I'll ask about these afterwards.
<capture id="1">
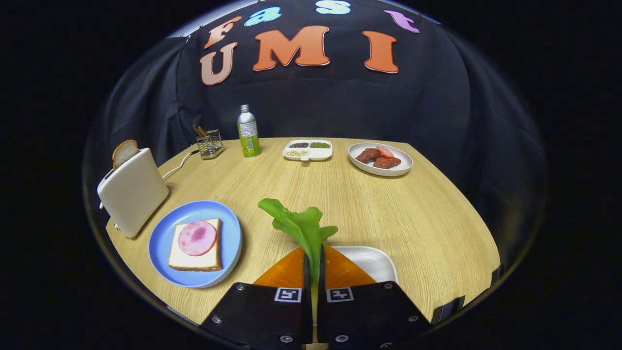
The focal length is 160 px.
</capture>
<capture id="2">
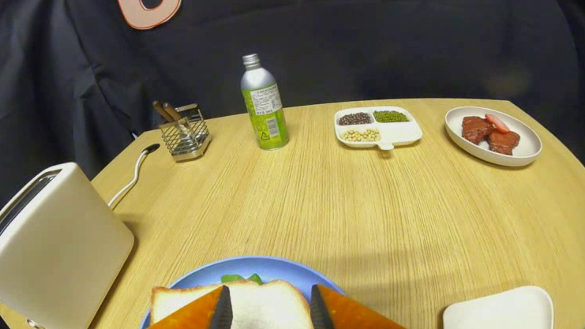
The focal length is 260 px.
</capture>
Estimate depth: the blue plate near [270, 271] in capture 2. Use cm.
22.5cm

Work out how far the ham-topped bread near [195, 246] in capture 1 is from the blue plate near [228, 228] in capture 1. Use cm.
7.0cm

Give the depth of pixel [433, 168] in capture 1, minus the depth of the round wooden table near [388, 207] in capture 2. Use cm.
10.8cm

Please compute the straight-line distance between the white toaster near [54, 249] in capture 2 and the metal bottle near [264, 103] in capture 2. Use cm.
39.9cm

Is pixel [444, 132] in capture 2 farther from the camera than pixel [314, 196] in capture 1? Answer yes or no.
Yes

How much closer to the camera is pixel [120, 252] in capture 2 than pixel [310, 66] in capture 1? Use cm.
26.6cm

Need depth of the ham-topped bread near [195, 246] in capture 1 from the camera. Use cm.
16.3cm

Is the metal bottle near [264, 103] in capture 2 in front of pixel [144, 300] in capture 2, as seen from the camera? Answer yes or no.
No

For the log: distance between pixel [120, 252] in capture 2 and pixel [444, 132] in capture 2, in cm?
59.0cm

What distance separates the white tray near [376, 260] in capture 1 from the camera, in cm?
18.1cm

